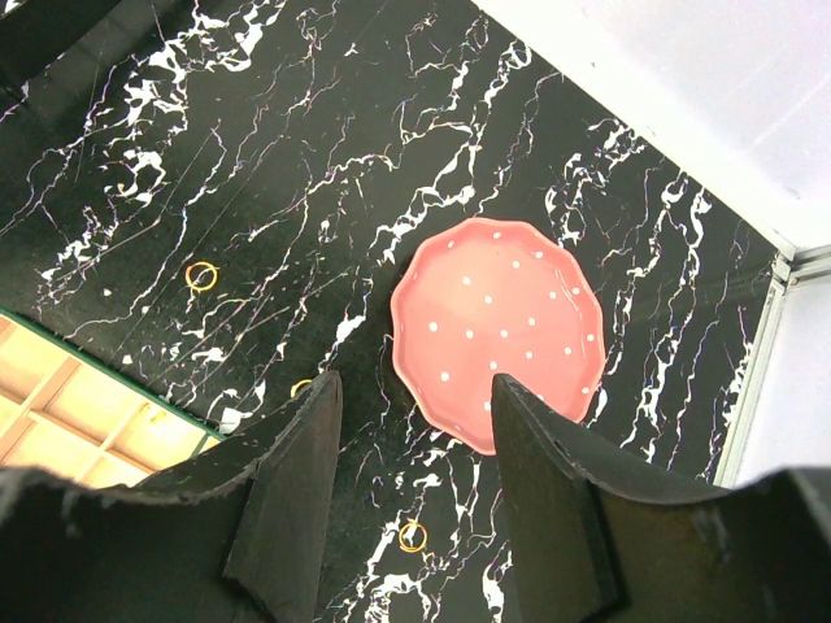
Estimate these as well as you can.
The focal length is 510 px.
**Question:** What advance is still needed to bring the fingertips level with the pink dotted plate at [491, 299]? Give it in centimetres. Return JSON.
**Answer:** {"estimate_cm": 21.1}

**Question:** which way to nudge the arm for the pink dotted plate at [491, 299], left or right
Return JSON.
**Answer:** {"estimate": "right"}

